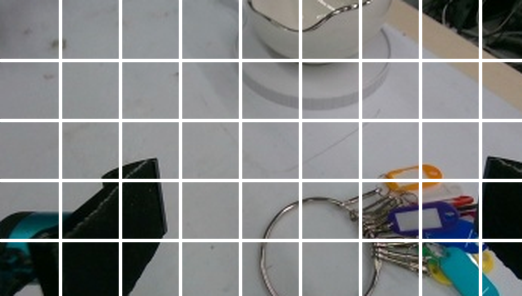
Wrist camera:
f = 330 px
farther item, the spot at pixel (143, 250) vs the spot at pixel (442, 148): the spot at pixel (442, 148)
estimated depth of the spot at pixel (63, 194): 27.5 cm
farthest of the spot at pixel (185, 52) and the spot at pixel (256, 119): the spot at pixel (185, 52)
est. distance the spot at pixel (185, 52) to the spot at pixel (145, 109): 9.0 cm
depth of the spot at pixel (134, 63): 36.9 cm
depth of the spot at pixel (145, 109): 32.7 cm
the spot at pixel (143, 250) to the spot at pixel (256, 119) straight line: 23.4 cm
